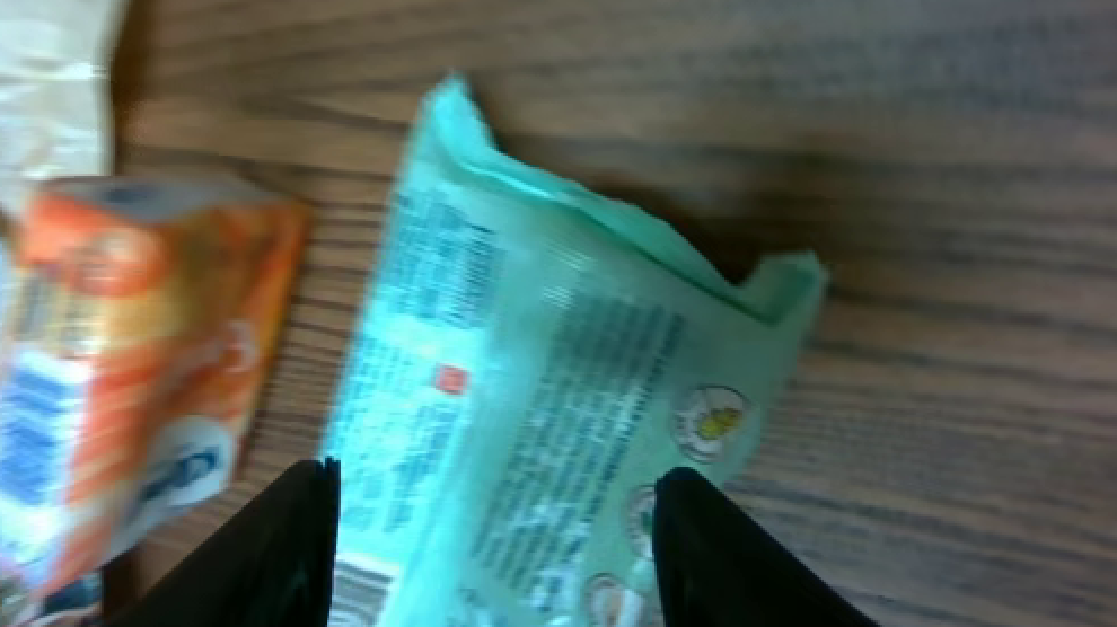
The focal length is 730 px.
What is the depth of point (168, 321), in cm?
12.8
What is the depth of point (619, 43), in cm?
13.7
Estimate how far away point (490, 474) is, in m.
0.130
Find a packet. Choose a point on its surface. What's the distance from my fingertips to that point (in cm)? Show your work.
Where the fingertips would meet: pixel (499, 502), depth ≈ 9.5 cm
Packet: pixel (154, 258), depth ≈ 12.1 cm
Ahead = object depth - fingertip depth = 12.1 - 9.5 = 2.6 cm
Right of the fingertips ≈ -5.7 cm
Down from the fingertips ≈ -3.1 cm
Distance = √(ahead² + right² + down²) = √(2.6² + (-5.7)² + (-3.1)²) = 7.0 cm
